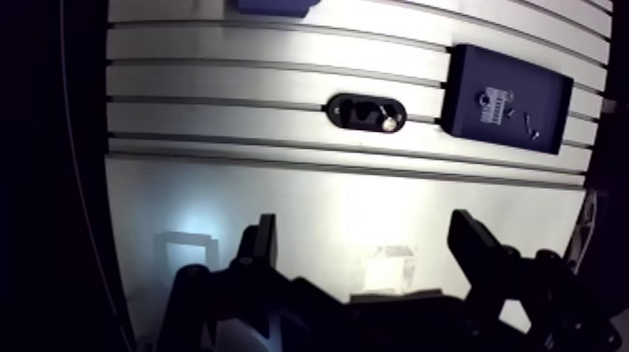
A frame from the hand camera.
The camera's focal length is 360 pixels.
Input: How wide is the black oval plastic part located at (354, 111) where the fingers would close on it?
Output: 4.5 centimeters.
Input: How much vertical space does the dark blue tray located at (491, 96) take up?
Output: 3.3 centimeters.
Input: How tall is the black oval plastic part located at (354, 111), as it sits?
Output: 2.5 centimeters.
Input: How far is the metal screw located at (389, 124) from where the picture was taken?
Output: 44.0 centimeters.
